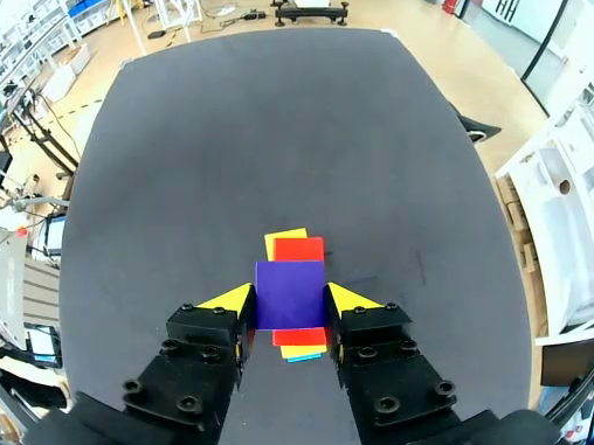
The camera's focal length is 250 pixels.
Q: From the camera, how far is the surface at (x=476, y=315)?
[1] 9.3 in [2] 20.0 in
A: [1] 9.3 in
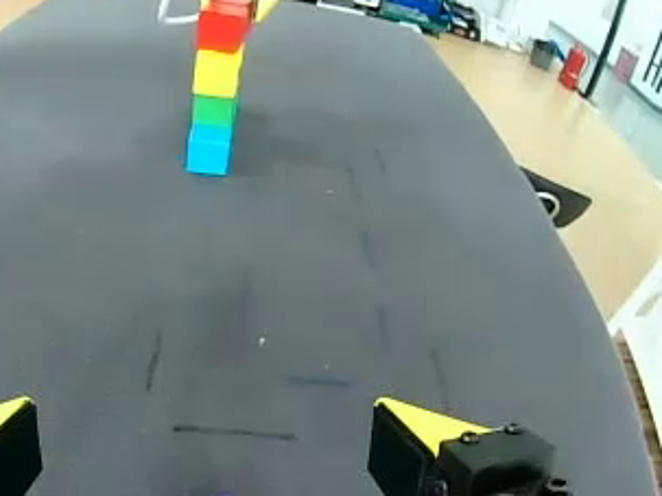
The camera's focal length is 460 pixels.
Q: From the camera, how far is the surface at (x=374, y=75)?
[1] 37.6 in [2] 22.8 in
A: [2] 22.8 in
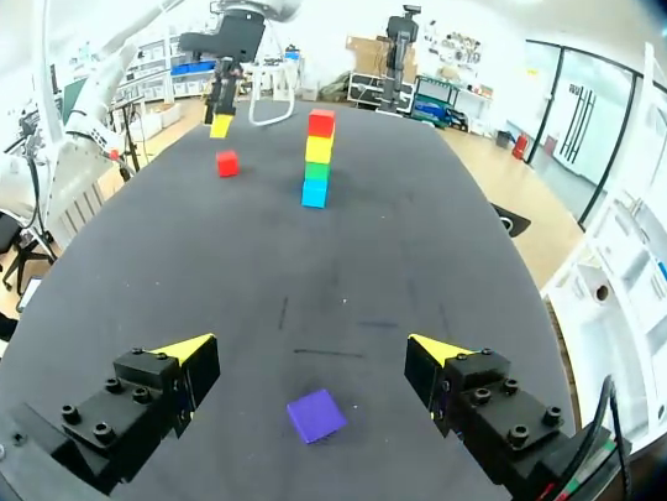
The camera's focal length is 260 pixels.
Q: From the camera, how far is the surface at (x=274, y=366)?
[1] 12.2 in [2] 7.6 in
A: [2] 7.6 in
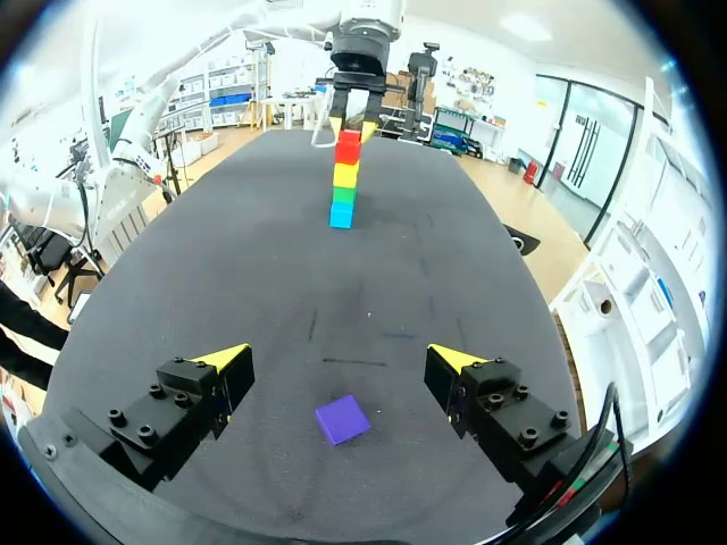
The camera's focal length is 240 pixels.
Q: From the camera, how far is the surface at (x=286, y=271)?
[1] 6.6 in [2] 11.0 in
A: [2] 11.0 in
